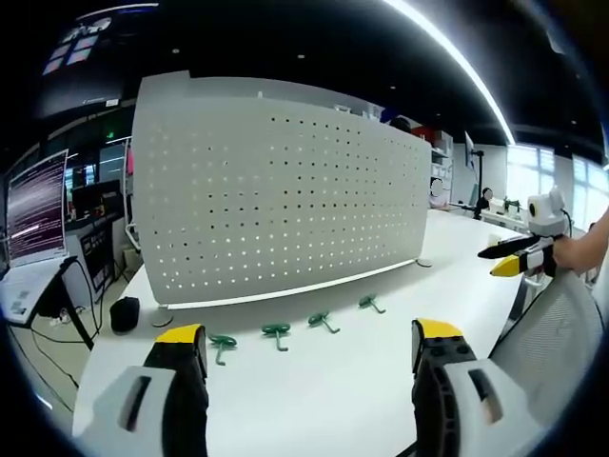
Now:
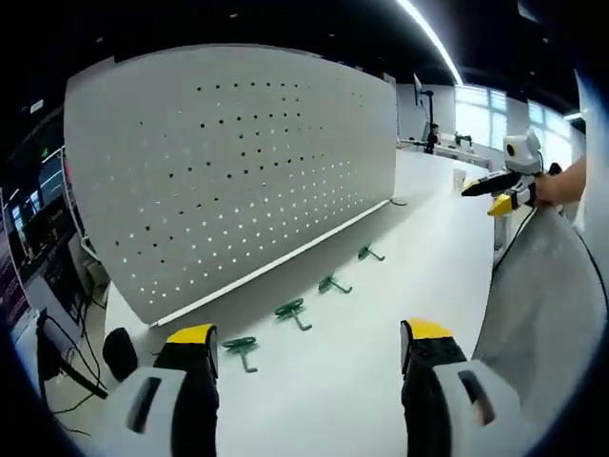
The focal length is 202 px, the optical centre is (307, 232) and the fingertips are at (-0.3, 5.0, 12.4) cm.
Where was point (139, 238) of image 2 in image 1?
[174, 235]
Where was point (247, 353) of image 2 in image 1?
[224, 350]
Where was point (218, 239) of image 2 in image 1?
[237, 256]
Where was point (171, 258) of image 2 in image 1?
[195, 259]
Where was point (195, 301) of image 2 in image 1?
[205, 301]
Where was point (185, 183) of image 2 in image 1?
[222, 204]
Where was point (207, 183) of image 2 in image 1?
[241, 209]
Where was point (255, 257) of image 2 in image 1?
[266, 282]
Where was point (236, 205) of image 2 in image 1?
[261, 232]
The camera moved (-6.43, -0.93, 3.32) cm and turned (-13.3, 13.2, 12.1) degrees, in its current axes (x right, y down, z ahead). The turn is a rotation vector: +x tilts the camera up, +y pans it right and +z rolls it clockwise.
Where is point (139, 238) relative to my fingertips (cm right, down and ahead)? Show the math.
Same point in image 1: (174, 235)
Lens distortion: too large to triangulate
Depth by eye ~ 19.1 cm
Right of the camera ~ -21.4 cm
Down from the camera ~ 0.8 cm
Offset = (right, down, depth) - fingertips = (-21.4, 0.8, 19.1) - (-0.3, 5.0, 12.4) = (-21.1, -4.2, 6.7) cm
If I closed now, would that point be between the fingertips? no
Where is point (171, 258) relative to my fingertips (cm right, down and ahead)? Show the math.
Same point in image 1: (195, 259)
Lens distortion: too large to triangulate
Depth by eye ~ 23.0 cm
Right of the camera ~ -18.6 cm
Down from the camera ~ 3.6 cm
Offset = (right, down, depth) - fingertips = (-18.6, 3.6, 23.0) - (-0.3, 5.0, 12.4) = (-18.3, -1.4, 10.6) cm
If I closed now, would that point be between the fingertips? no
